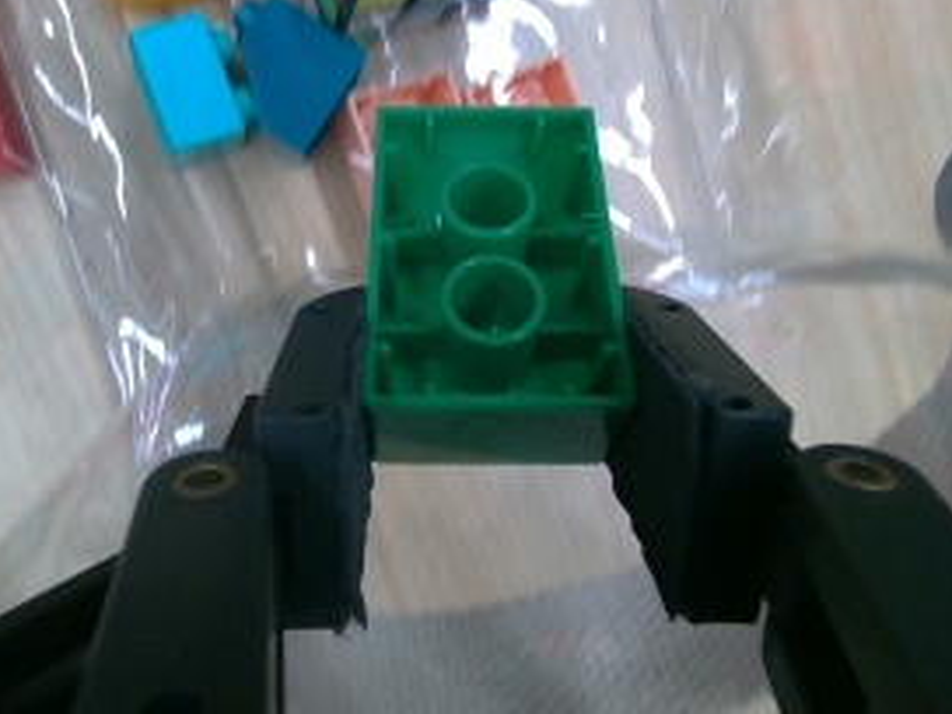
max dimension of the green toy brick @ (495, 355) (centimeters):
4.5
the green toy brick @ (495, 355) width (real) (centimeters):
2.9
the green toy brick @ (495, 355) depth estimate (centimeters):
8.4
